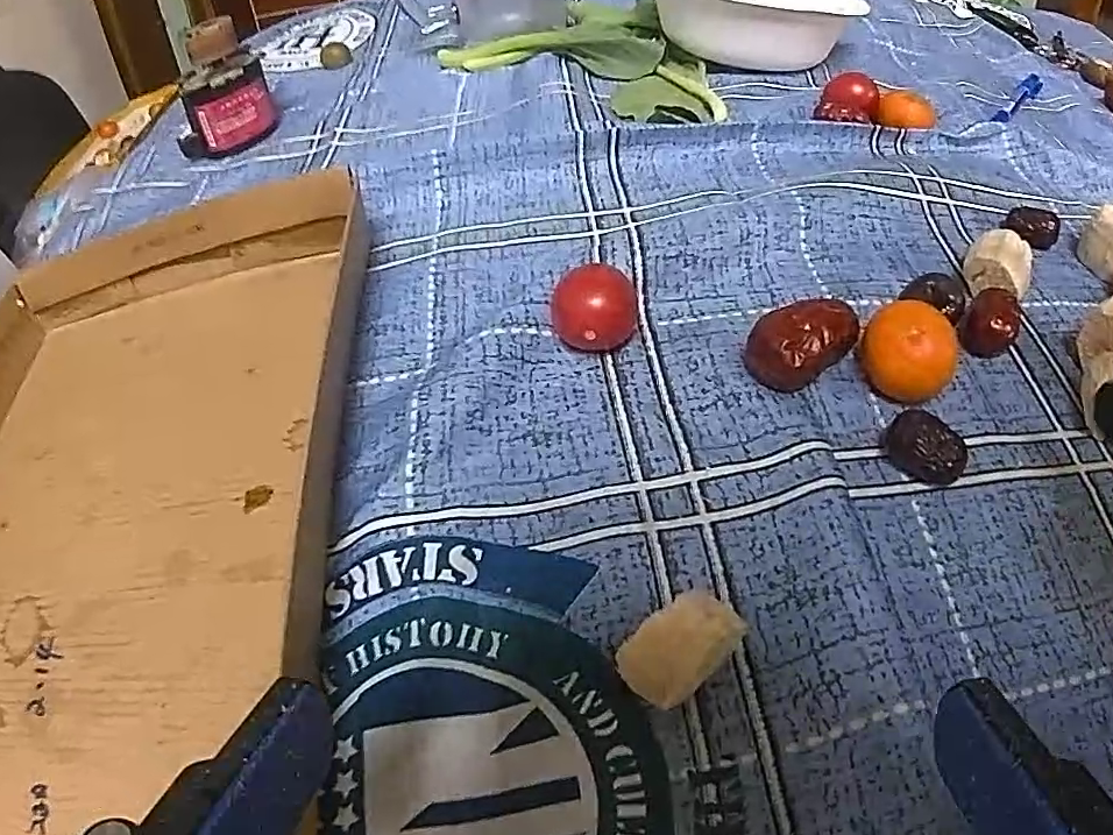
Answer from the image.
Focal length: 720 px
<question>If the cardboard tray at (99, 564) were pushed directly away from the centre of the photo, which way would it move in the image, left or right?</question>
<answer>Left</answer>
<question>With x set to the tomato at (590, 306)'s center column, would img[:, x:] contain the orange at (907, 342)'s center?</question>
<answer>Yes</answer>
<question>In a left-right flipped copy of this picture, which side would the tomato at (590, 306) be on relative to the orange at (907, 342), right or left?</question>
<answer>Right</answer>
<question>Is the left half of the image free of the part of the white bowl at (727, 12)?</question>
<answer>Yes</answer>
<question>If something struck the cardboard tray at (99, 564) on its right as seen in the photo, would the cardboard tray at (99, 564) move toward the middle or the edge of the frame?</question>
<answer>The edge</answer>
